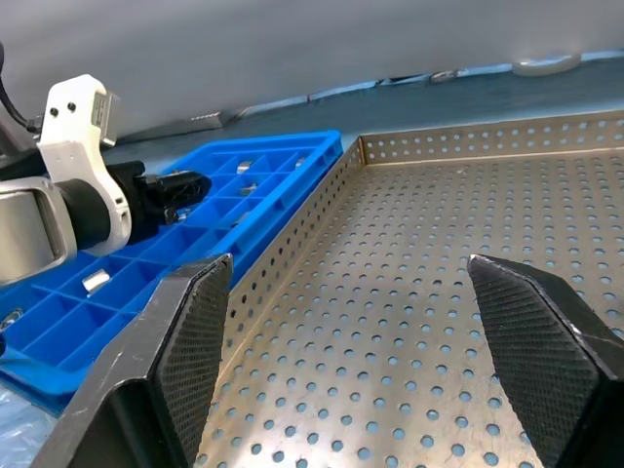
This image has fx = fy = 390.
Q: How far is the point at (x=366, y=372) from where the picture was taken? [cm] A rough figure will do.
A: Roughly 24 centimetres from the viewpoint.
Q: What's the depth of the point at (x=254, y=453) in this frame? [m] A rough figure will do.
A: 0.22 metres, roughly.
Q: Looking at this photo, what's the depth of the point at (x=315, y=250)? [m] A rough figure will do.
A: Estimated at 0.37 metres.
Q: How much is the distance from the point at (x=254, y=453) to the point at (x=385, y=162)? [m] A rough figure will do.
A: They're about 0.37 metres apart.
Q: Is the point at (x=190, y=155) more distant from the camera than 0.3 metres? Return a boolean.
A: True
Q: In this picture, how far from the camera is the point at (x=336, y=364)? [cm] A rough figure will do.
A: It's roughly 25 centimetres from the lens.
